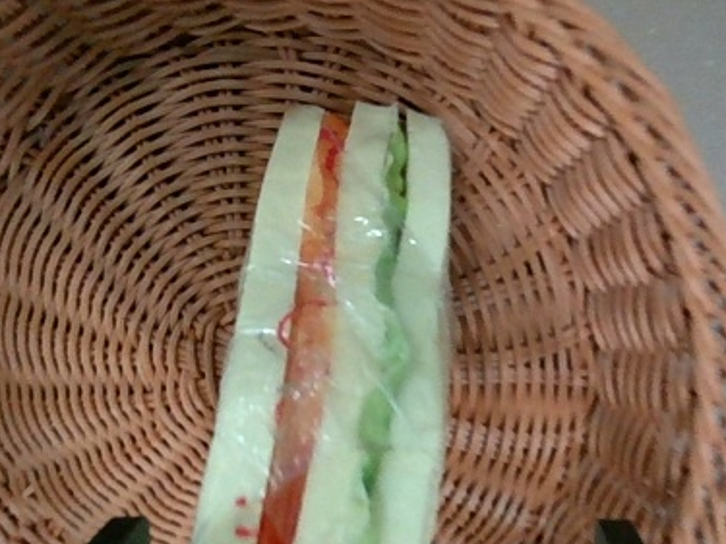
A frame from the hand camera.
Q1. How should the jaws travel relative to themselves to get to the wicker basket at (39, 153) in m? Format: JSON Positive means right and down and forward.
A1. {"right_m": -0.119, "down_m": -0.082, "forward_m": 0.102}

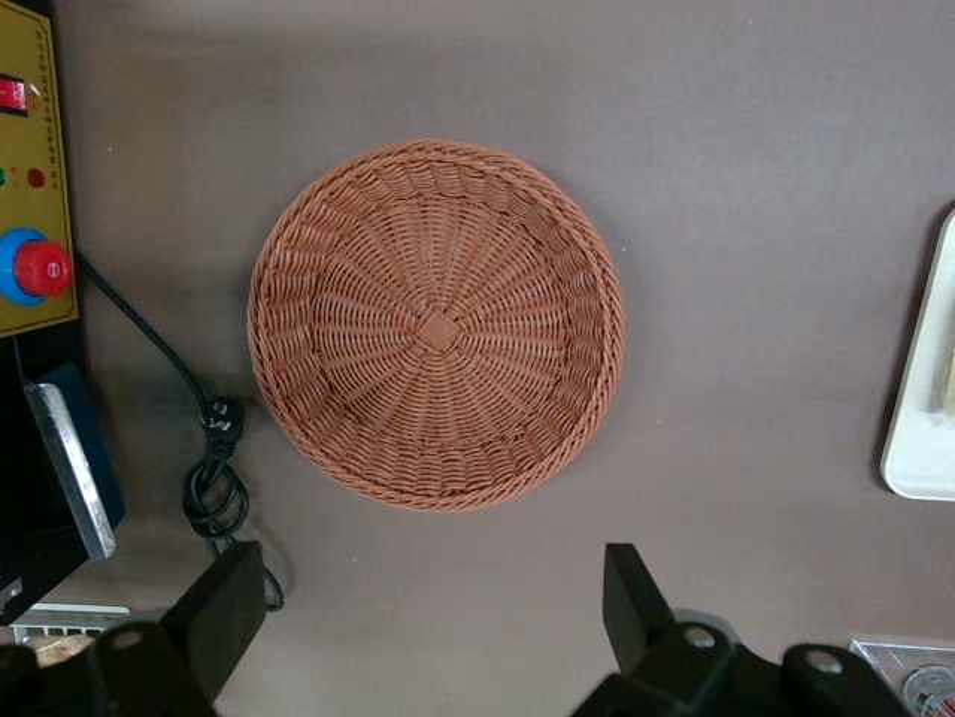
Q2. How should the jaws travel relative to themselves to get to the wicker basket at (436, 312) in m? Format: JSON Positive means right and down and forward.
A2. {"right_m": -0.024, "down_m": -0.042, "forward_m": 0.334}

